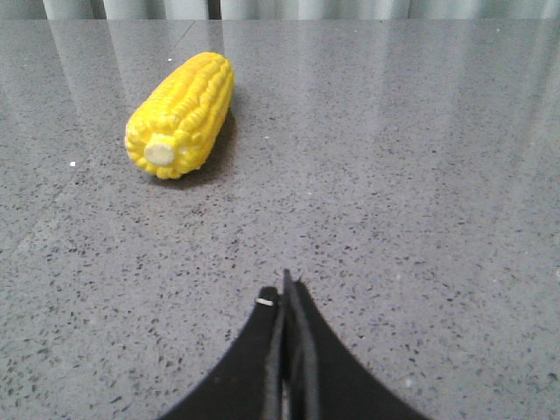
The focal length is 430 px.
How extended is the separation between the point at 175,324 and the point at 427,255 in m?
0.121

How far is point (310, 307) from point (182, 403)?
0.039m

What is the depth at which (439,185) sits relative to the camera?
0.858 feet

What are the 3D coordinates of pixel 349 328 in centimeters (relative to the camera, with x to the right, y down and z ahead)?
(2.9, 5.2, 17.4)

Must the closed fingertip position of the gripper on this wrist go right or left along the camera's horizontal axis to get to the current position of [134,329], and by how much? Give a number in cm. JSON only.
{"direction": "left", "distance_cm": 6.0}

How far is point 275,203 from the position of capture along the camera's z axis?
24.7 cm

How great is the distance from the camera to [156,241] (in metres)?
0.219

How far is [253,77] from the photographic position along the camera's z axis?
16.93 inches

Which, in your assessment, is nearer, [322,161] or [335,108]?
[322,161]

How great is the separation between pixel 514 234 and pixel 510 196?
3.7cm

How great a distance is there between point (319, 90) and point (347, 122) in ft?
0.241

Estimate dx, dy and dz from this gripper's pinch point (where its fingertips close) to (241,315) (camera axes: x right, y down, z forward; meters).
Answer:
(-0.018, 0.016, 0.063)

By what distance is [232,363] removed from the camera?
77 mm

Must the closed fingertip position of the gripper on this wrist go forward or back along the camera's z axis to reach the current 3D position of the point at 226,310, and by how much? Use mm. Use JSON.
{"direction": "forward", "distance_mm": 65}

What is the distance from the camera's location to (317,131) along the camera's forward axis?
32.6 cm

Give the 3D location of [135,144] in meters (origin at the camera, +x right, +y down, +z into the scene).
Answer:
(-0.080, -0.031, 0.245)

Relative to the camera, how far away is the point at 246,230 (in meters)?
0.226

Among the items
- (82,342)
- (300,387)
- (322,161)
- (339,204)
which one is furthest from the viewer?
(322,161)

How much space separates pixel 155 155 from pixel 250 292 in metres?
0.101

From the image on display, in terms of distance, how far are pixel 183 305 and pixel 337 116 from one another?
21.8 centimetres

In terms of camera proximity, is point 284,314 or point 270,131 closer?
point 284,314

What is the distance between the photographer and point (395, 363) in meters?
0.161

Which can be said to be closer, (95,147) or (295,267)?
(295,267)

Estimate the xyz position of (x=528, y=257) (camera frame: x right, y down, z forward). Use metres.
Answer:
(0.120, 0.028, 0.208)

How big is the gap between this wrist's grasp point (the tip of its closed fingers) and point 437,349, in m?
0.080

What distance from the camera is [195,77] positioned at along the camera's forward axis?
28.8cm

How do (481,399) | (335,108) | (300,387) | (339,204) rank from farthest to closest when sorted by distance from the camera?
(335,108)
(339,204)
(481,399)
(300,387)
